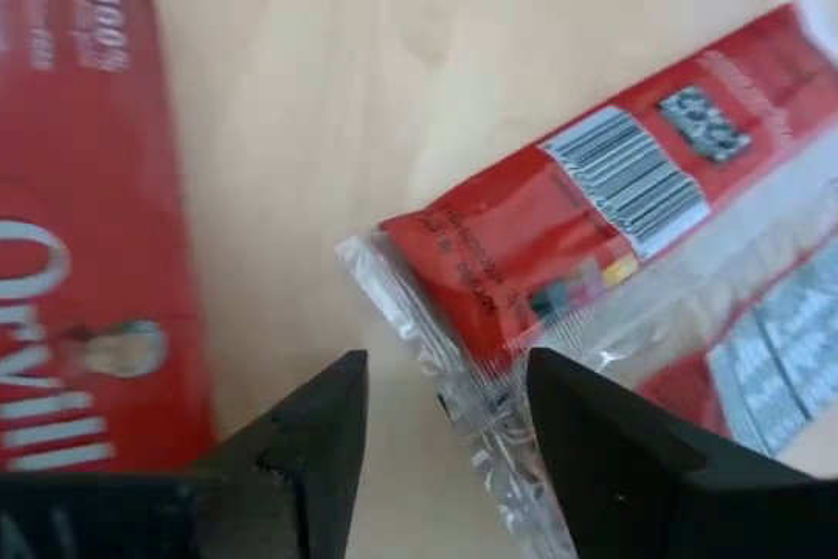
> In this wrist-cam shot, is the popcorn bag located at column 34, row 412 on the left or the right side of the fingers?
left
> Give me the depth of the popcorn bag located at column 34, row 412.
83 millimetres
